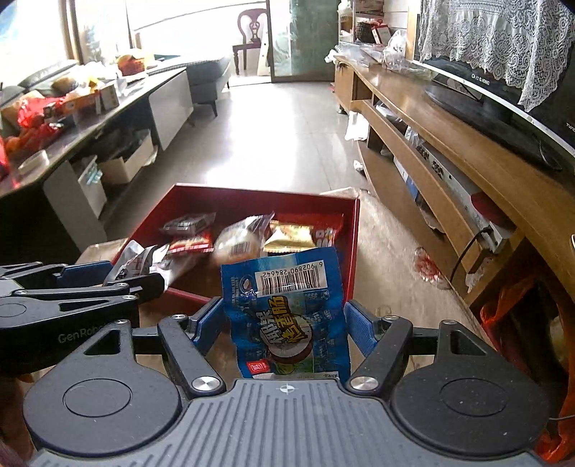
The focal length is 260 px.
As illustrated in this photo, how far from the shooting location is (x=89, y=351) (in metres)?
0.06

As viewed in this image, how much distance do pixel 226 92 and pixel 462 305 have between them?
8.015 feet

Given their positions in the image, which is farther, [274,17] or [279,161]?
[274,17]

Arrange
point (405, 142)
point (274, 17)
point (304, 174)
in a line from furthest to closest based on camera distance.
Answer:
1. point (274, 17)
2. point (304, 174)
3. point (405, 142)

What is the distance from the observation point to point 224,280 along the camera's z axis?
0.445 ft

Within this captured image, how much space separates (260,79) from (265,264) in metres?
2.86

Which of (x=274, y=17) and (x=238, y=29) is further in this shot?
(x=238, y=29)

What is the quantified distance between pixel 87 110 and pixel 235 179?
25.83 inches

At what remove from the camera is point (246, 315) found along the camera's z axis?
12.9 cm

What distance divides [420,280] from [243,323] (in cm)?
27.6

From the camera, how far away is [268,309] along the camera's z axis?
12.8 centimetres

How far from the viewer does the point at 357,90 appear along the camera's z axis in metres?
1.10

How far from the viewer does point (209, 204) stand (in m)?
0.40

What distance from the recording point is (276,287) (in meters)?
0.13

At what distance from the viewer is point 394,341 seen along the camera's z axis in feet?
0.25

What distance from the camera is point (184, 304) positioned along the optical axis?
25.8 centimetres

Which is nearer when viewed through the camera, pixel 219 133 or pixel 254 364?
pixel 254 364

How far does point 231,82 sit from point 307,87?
89.3 cm

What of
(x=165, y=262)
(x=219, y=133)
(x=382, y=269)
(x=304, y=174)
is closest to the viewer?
(x=165, y=262)

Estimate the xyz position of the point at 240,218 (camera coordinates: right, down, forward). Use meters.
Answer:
(-0.068, -0.035, 0.395)

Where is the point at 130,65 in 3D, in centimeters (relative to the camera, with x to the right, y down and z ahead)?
(-106.1, -120.3, 130.0)

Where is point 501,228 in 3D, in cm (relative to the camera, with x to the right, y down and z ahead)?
(32.5, -2.2, 31.2)

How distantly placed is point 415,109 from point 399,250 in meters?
0.37
